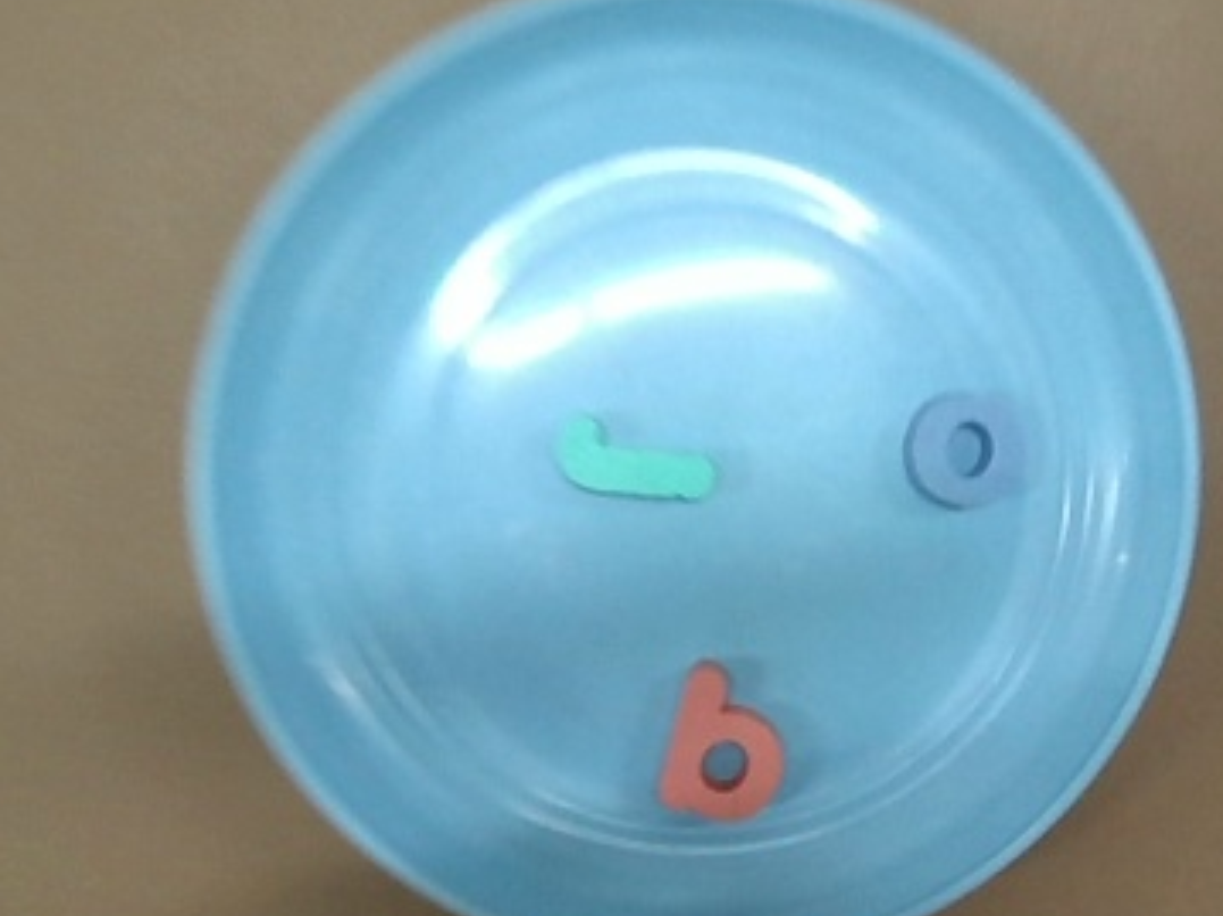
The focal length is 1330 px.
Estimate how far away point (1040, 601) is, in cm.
28.5
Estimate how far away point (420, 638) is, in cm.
27.1
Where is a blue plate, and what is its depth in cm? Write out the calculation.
Location: (693, 430)
Opposite edges: (192, 469), (1197, 469)
Size in pixels = 1197 - 192 = 1005 px
True size ≈ 19.6 cm
Depth = focal length × true size / size in pixels = 1330 × 19.6 / 1005 = 25.9 cm
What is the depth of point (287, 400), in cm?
25.8
